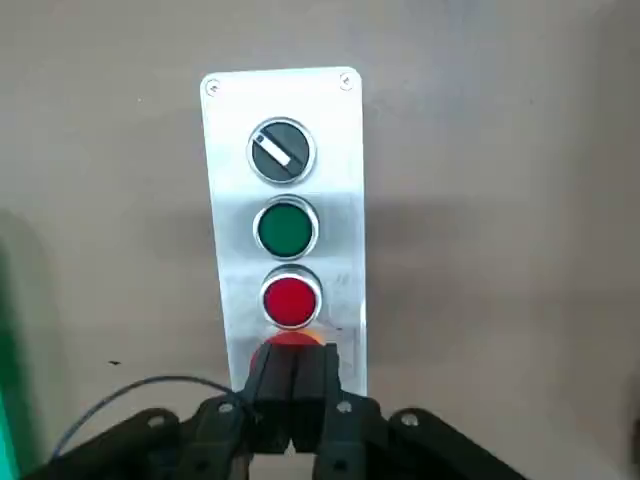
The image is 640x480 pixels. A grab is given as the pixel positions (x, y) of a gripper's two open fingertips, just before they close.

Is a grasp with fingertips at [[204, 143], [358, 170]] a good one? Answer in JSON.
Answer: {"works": true}

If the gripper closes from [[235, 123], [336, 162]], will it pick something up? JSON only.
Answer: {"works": true}

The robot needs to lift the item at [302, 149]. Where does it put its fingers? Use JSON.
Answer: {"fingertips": [[231, 189], [332, 111]]}

